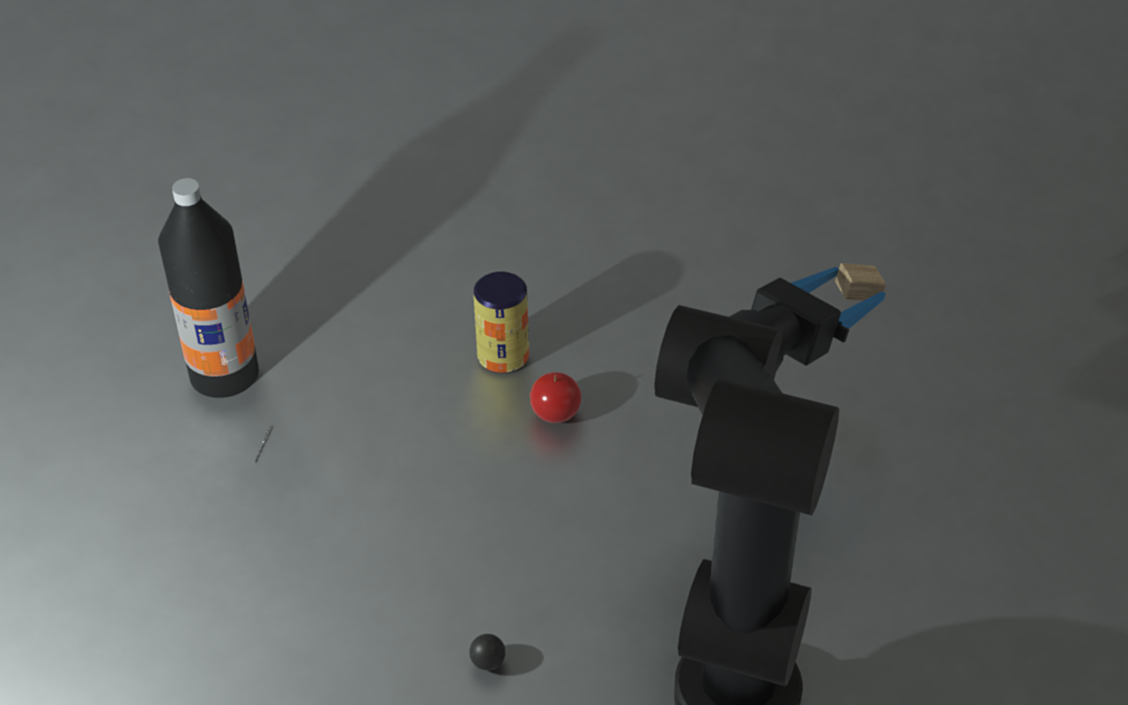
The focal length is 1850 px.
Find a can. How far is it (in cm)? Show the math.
Pixel: (501, 322)
Edges: (499, 271), (503, 372)
Span in the image = √((503 - 499)² + (372 - 271)²) = 101 px
Real span ≈ 13.1 cm
Distance from the camera = focal length × real span / span in the image = 1850 × 13.1 / 101 = 240.0 cm
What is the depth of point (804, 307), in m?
2.076
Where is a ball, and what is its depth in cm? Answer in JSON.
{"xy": [487, 651], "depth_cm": 200.1}
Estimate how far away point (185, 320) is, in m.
2.219
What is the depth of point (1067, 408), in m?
2.285
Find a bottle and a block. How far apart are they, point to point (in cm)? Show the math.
Bottle: at (207, 295), depth ≈ 218.2 cm
Block: at (859, 281), depth ≈ 219.2 cm
Gap in the image plane ≈ 77.2 cm
Depth gap = 219.2 - 218.2 = 1.0 cm
Total distance = √(gap in the image plane² + depth gap²) = √(77.2² + 1.0²) = 77.2 cm
